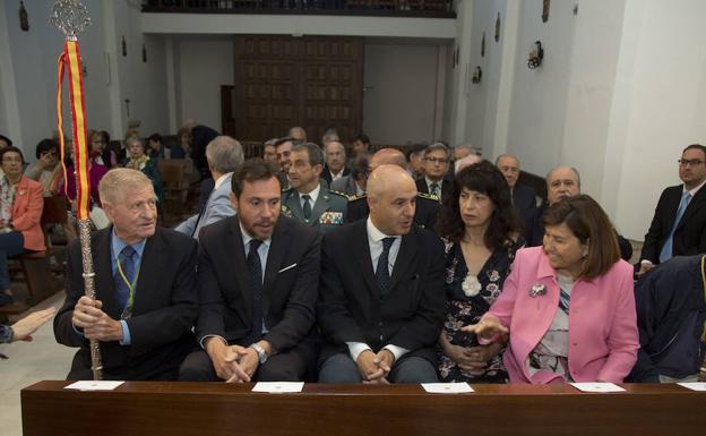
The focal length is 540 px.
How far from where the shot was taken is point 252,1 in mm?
12836

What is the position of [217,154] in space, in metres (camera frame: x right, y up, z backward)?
(-0.92, 0.43, -3.66)

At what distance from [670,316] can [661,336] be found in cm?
10

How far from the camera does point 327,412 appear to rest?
154 cm

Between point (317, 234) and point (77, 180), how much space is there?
1.14 metres

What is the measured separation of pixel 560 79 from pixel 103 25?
8811 mm

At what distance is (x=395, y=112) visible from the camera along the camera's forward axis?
14320mm

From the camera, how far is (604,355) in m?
2.22

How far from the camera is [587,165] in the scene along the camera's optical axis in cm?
532

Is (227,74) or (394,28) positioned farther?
(227,74)

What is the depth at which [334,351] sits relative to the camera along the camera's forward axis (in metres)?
2.46

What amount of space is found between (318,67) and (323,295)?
11098mm

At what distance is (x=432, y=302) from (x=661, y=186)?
3.54 meters

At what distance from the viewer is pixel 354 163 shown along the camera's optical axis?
15.4 ft

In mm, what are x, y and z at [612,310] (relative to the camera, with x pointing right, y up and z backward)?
(1055, -377, -2178)

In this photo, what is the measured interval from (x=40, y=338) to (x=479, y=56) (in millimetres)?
8479

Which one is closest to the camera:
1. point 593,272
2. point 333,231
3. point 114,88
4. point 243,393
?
point 243,393

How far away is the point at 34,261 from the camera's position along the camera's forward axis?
4.81 metres

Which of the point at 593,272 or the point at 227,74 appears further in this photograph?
the point at 227,74

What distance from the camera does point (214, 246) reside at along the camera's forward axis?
2455mm

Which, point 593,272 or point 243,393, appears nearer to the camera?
point 243,393

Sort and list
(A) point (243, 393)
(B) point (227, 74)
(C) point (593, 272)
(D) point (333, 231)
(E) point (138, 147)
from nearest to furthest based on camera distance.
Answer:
(A) point (243, 393) < (C) point (593, 272) < (D) point (333, 231) < (E) point (138, 147) < (B) point (227, 74)

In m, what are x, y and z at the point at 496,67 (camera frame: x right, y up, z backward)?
(2.29, 2.40, -8.56)
